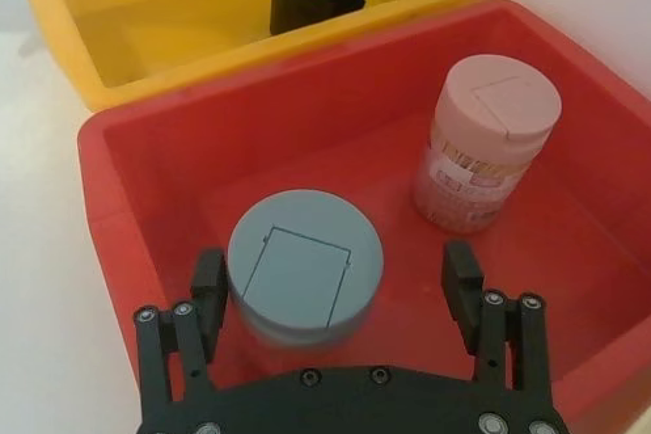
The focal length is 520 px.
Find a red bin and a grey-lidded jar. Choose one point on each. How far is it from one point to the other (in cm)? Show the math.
Red bin: at (140, 175), depth ≈ 23.5 cm
Grey-lidded jar: at (304, 266), depth ≈ 16.6 cm
Gap in the image plane ≈ 8.0 cm
Depth gap = 23.5 − 16.6 = 6.9 cm
Distance = √(gap in the image plane² + depth gap²) = √(8.0² + 6.9²) = 10.6 cm
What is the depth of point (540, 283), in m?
0.248
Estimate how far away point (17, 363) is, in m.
0.215
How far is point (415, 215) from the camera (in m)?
0.269
